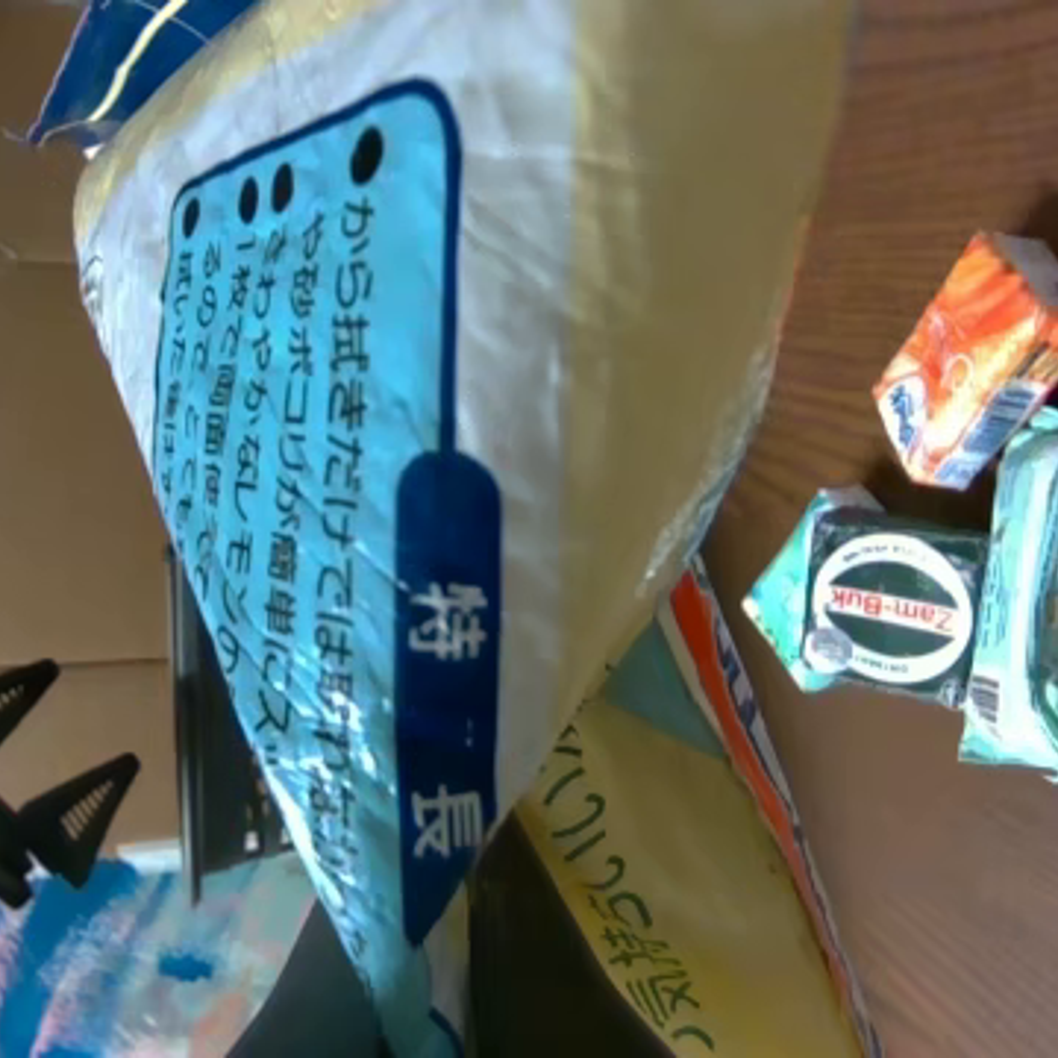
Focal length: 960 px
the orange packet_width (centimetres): 4.9
